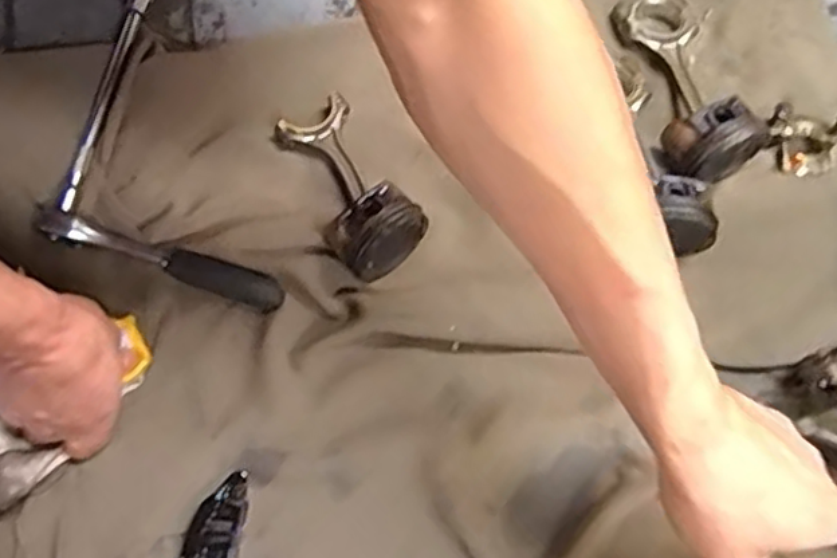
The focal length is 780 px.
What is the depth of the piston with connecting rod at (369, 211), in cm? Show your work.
Edge pixels: (282, 119), (391, 272)
True size ~ 14.9 cm
Size in the image = sqrt((391 - 282)**2 + (272 - 119)**2) = 188 px
Depth = focal length * true size / size in the image = 780 * 14.9 / 188 = 61.8 cm
